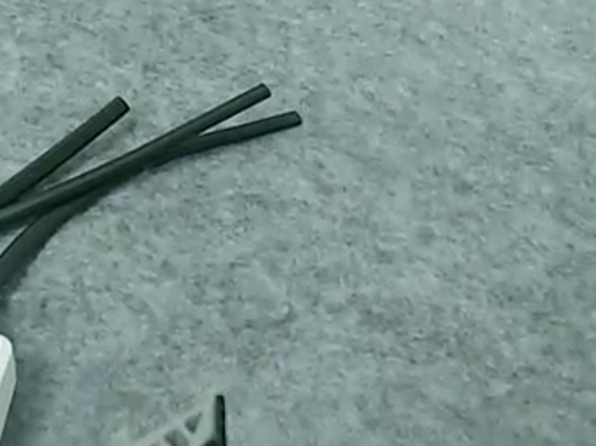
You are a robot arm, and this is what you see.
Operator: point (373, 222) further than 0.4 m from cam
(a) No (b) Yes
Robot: (a)
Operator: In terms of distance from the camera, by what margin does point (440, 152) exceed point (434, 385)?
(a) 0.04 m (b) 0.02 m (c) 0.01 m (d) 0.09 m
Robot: (a)
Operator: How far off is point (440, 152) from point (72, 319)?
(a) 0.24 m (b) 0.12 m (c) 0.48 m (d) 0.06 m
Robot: (b)
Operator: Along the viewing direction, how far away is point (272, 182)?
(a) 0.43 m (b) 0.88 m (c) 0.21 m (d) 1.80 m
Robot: (c)
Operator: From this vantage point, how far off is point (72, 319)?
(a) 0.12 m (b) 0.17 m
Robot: (b)
